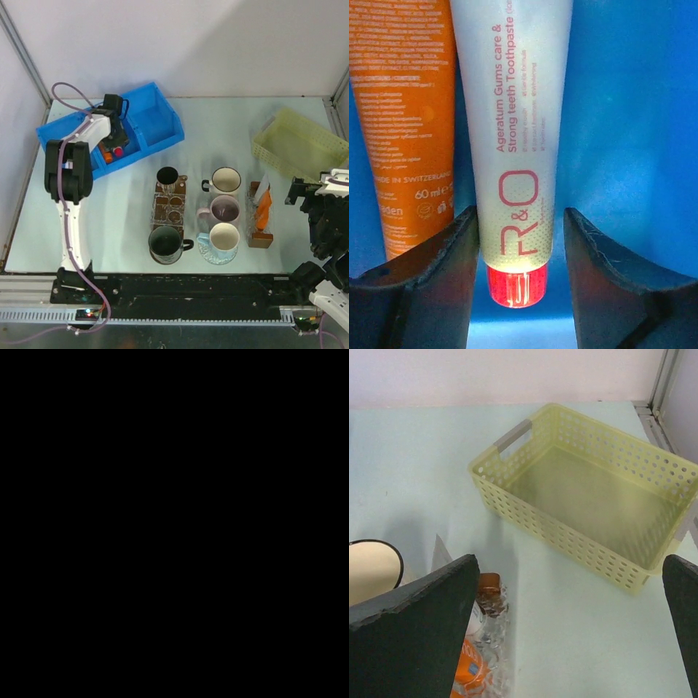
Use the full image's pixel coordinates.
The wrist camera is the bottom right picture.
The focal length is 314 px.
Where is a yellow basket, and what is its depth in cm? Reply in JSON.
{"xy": [565, 534], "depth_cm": 39.1}
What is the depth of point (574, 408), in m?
0.665
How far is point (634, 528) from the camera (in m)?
0.478
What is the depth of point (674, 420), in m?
0.667
